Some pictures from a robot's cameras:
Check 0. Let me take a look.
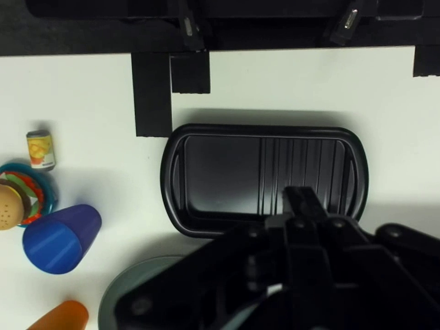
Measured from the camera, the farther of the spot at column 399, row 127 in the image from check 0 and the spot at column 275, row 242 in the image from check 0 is the spot at column 399, row 127 in the image from check 0.
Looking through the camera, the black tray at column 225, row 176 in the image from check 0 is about 18 inches away.
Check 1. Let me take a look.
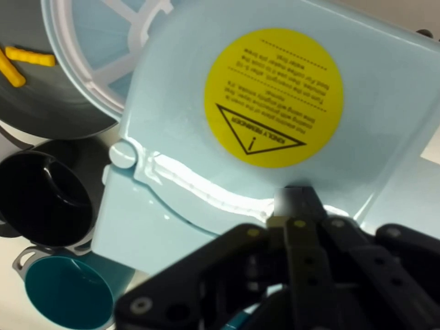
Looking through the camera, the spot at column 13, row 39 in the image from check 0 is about 51 inches away.
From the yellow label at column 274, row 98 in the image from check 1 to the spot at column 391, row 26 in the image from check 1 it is 2 inches.
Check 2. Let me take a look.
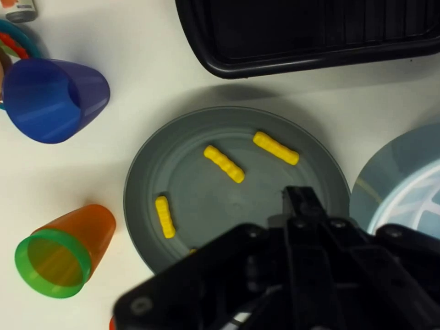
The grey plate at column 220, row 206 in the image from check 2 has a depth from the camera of 16 inches.
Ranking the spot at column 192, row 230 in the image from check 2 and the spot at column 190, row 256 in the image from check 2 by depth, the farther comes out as the spot at column 192, row 230 in the image from check 2.
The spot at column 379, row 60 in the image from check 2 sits 11 inches from the camera.
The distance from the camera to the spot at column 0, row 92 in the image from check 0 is 19 inches.
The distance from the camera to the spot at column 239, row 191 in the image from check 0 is 18 inches.
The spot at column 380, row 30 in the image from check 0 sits 15 inches from the camera.
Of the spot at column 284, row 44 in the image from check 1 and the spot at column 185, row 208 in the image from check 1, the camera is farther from the spot at column 185, row 208 in the image from check 1.
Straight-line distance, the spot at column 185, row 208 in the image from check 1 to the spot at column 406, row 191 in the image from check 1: 5 inches.
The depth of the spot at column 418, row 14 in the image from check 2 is 12 inches.
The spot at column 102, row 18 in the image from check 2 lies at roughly 14 inches from the camera.
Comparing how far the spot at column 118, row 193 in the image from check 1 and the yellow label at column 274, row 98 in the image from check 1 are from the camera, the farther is the spot at column 118, row 193 in the image from check 1.
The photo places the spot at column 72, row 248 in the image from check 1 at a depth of 15 inches.
